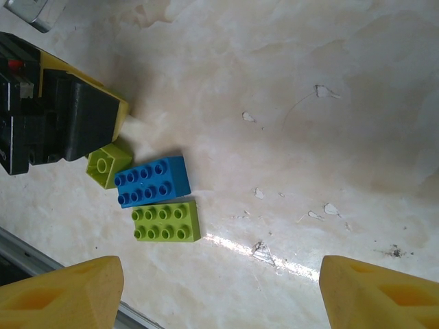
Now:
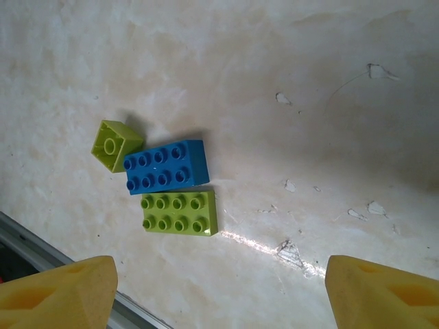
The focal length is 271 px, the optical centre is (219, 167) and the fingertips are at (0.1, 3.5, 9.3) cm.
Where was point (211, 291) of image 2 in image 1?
[198, 293]
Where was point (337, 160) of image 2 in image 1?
[296, 168]
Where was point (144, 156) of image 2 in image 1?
[132, 173]
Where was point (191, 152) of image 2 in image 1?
[171, 167]
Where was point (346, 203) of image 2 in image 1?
[306, 205]
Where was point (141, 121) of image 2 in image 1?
[129, 141]
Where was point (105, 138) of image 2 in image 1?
[97, 158]
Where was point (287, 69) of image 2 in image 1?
[250, 91]
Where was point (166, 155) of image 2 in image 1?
[150, 172]
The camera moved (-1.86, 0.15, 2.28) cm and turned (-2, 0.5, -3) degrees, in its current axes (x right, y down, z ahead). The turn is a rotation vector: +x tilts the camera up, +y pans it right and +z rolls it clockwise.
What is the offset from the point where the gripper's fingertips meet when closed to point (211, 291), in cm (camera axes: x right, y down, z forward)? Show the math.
Same point in image 1: (198, 293)
Lens distortion: small
Without the rotation = (198, 293) rotated by (2, -0.5, 3) degrees = (190, 280)
Parallax in x = 190 − 211 = -21 px
Pixels from centre = 190 − 219 = -29 px
Depth = (focal length × move right − pixels from centre × move ahead) ÷ parallax = (271 × (-1.86) − (-29) × 2.28) ÷ (-21) = (-504.06 − (-66.12)) ÷ (-21) = -437.94 ÷ (-21) = 20.9 cm
Right of the camera = (x − centre x) × depth ÷ focal length = (211 − 219) × 20.9 ÷ 271 = -0.6 cm
Down from the camera = (y − centre y) × depth ÷ focal length = (291 − 167) × 20.9 ÷ 271 = 9.6 cm
From the fingertips = (right, down, depth) − fingertips = (-0.6, 9.6, 20.9) − (0.1, 3.5, 9.3) = (-0.7, 6.1, 11.6) cm
Would the fingertips close on that exact spot? no
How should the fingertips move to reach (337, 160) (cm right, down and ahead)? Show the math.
Same point in image 1: (296, 168)
Lens distortion: small
Without the rotation = (296, 168) rotated by (2, -0.5, 3) degrees = (294, 163)
Parallax in x = 294 − 337 = -43 px
Pixels from centre = 294 − 219 = 75 px
Depth = (focal length × move right − pixels from centre × move ahead) ÷ parallax = (271 × (-1.86) − 75 × 2.28) ÷ (-43) = (-504.06 − 171) ÷ (-43) = -675.06 ÷ (-43) = 15.7 cm
Right of the camera = (x − centre x) × depth ÷ focal length = (337 − 219) × 15.7 ÷ 271 = 6.8 cm
Down from the camera = (y − centre y) × depth ÷ focal length = (160 − 167) × 15.7 ÷ 271 = -0.4 cm
From the fingertips = (right, down, depth) − fingertips = (6.8, -0.4, 15.7) − (0.1, 3.5, 9.3) = (6.7, -3.9, 6.4) cm
Would the fingertips close on that exact spot? no
